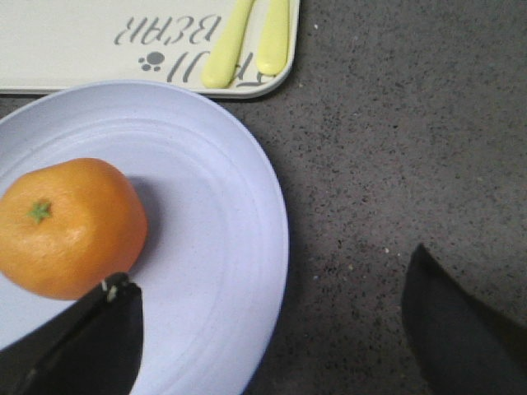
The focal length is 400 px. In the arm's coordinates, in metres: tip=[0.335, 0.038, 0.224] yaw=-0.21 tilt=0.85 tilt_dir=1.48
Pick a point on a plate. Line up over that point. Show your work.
Plate: at (209, 271)
Where the gripper would land: (301, 345)
Offset right in the picture ≈ -0.049 m
Offset up in the picture ≈ 0.041 m
Picture right, in the arm's axes = (cos(yaw), sin(yaw)) = (cos(-0.21), sin(-0.21)) = (0.978, -0.208)
Picture up, in the arm's axes = (-sin(yaw), cos(yaw)) = (0.208, 0.978)
Move = offset right × picture right + offset up × picture up = -0.049 × (0.978, -0.208) + 0.041 × (0.208, 0.978) = (-0.039, 0.050) m
Goal = tip + move = (0.335, 0.038) + (-0.039, 0.050) = (0.296, 0.088) m
Length of the move = √((-0.039)² + 0.050²) = 0.063 m
Lined up to begin with (within 0.02 m)? 0.063 ≥ 0.02, so no
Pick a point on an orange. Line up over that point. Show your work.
Orange: at (74, 225)
Where the gripper would land: (301, 345)
Offset right in the picture ≈ -0.097 m
Offset up in the picture ≈ 0.049 m
Picture right, in the arm's axes = (cos(yaw), sin(yaw)) = (cos(-0.21), sin(-0.21)) = (0.978, -0.208)
Picture up, in the arm's axes = (-sin(yaw), cos(yaw)) = (0.208, 0.978)
Move = offset right × picture right + offset up × picture up = -0.097 × (0.978, -0.208) + 0.049 × (0.208, 0.978) = (-0.085, 0.068) m
Goal = tip + move = (0.335, 0.038) + (-0.085, 0.068) = (0.250, 0.106) m
Length of the move = √((-0.085)² + 0.068²) = 0.109 m
Lined up to begin with (within 0.02 m)? 0.109 ≥ 0.02, so no
